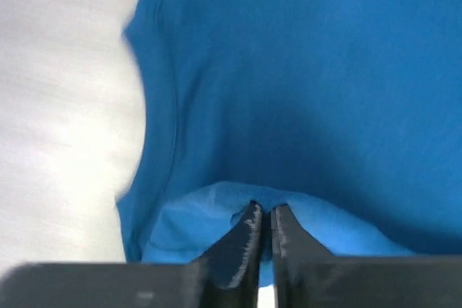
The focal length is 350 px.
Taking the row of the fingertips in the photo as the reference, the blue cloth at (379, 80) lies above it.
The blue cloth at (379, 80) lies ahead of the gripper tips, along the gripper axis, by 0.132 m.
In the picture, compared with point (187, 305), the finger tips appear higher.
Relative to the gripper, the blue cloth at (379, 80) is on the right.
